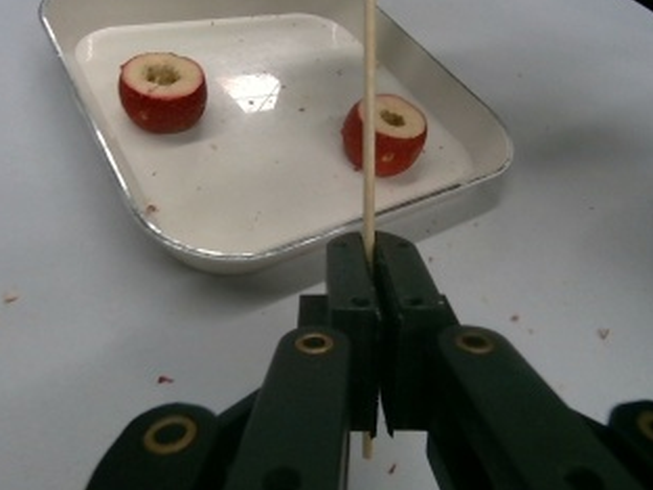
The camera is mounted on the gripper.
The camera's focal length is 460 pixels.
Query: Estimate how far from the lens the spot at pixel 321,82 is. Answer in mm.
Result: I'd say 204 millimetres.
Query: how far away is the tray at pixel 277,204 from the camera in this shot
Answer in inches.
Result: 6.1 inches.
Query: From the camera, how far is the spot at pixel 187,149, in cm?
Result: Around 16.0 centimetres.
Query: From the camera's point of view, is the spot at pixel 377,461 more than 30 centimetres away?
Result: no
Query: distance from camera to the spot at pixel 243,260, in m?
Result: Close to 0.119 metres.
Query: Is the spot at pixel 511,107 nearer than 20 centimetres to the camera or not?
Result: no
